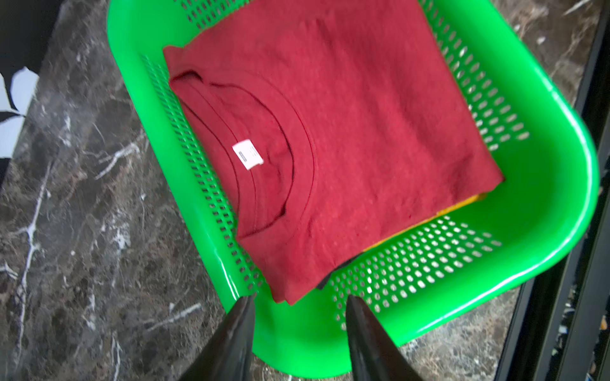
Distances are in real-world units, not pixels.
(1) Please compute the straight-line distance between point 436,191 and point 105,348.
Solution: 44.3cm
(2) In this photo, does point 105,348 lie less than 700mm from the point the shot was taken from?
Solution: yes
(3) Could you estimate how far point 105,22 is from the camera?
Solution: 32.9cm
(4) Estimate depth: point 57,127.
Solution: 32.8cm
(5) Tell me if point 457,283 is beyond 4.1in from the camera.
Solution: yes
